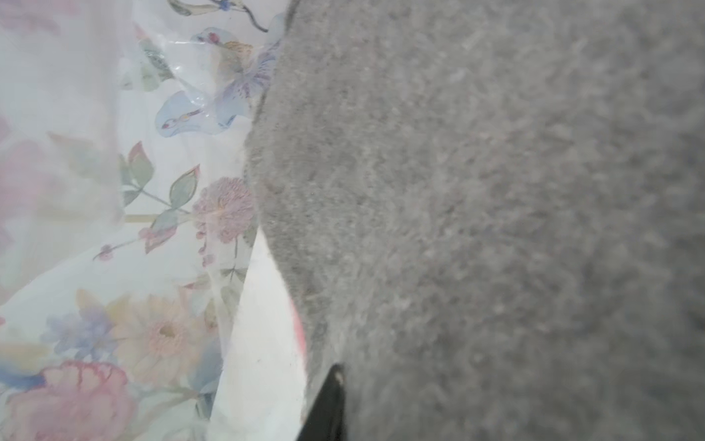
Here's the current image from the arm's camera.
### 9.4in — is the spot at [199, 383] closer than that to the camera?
No

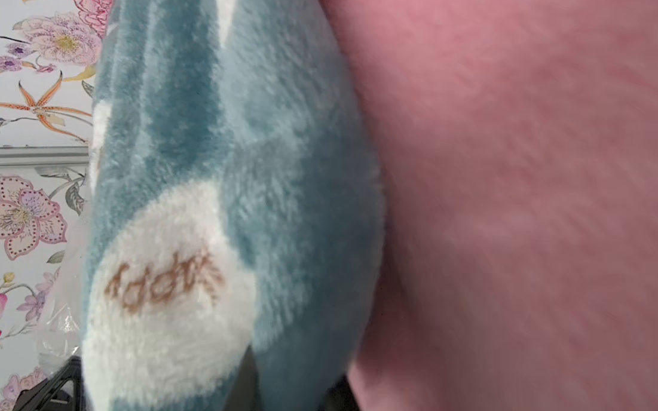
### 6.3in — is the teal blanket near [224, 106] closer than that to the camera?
Yes

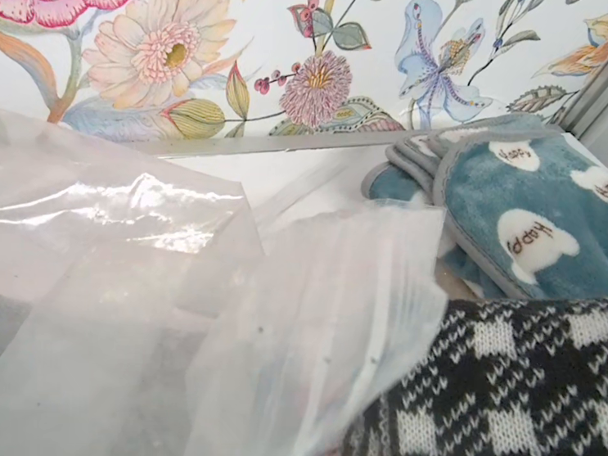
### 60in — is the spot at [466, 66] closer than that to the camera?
Yes

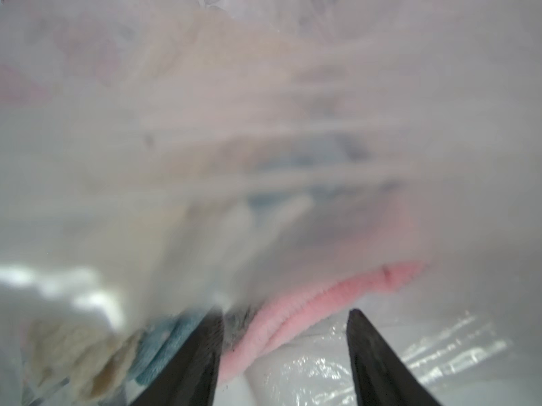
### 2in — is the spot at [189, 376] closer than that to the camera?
No

